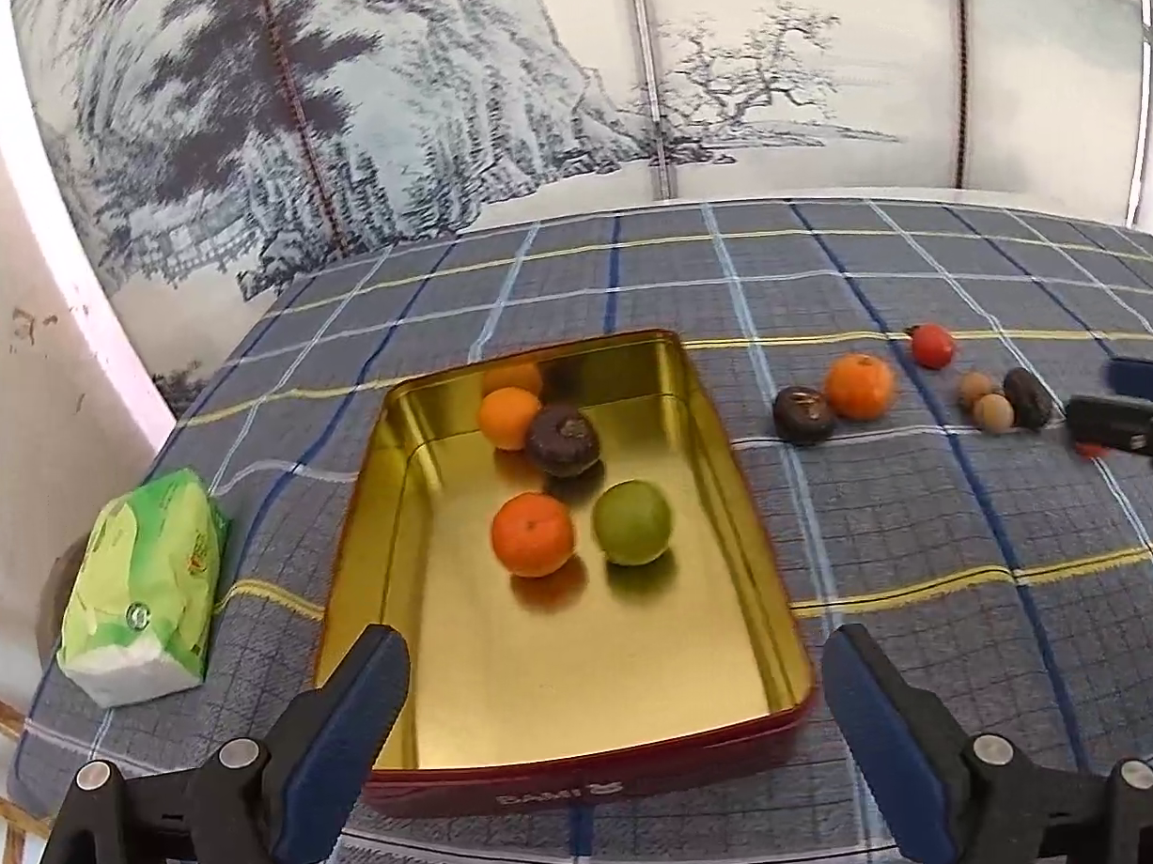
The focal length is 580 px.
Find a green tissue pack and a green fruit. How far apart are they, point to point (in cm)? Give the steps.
Green tissue pack: at (137, 617), depth ≈ 22.3 cm
Green fruit: at (632, 516), depth ≈ 25.2 cm
Difference across the image ≈ 26.9 cm
Depth difference = 25.2 - 22.3 = 2.9 cm
Total distance = sqrt(difference across the image^2 + depth difference^2) = sqrt(26.9^2 + 2.9^2) = 27.1 cm
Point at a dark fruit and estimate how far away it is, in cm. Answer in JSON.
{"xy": [800, 409], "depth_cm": 30.5}
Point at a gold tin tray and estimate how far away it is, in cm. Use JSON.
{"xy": [597, 677], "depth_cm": 23.1}
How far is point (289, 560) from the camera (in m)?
0.28
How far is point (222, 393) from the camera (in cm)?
47.9
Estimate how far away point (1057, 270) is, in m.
0.45
